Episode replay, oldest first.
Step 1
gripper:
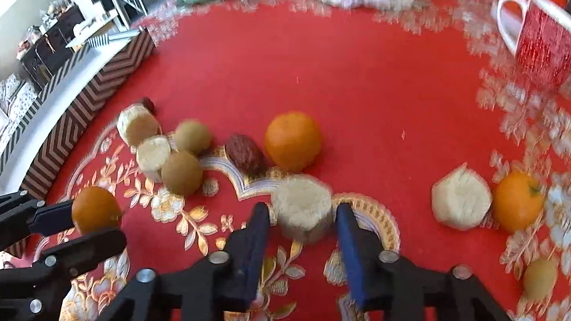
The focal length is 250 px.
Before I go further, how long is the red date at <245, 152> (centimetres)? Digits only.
3.1
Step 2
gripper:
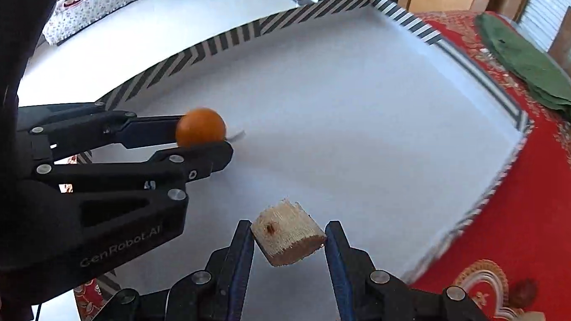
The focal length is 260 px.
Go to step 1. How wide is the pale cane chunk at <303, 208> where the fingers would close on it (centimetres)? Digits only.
2.7
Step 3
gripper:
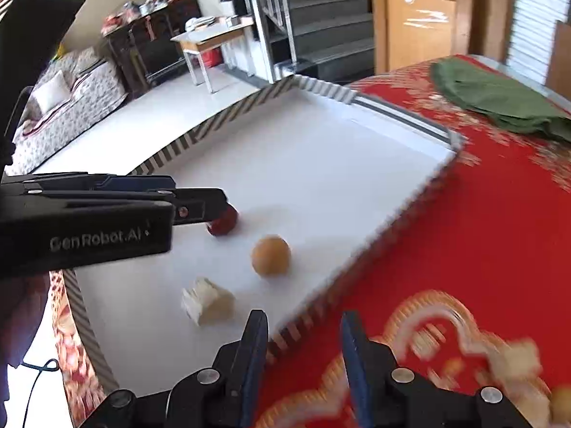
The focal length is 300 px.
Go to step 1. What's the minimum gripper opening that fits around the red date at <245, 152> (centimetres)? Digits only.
1.8
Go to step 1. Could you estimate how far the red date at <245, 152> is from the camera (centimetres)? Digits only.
14.1
